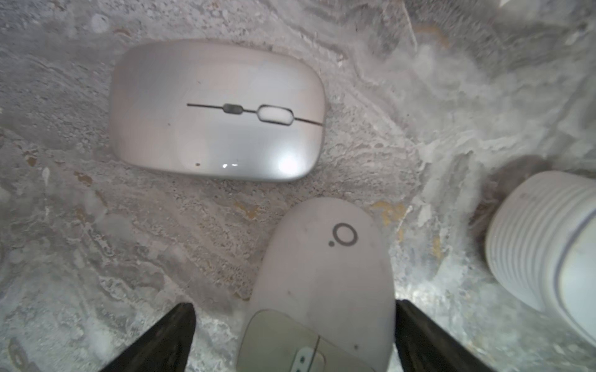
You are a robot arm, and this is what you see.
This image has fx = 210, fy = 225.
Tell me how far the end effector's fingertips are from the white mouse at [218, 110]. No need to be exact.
Looks like 9 centimetres.
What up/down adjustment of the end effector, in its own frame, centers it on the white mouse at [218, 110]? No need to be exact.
Go 8 centimetres up.
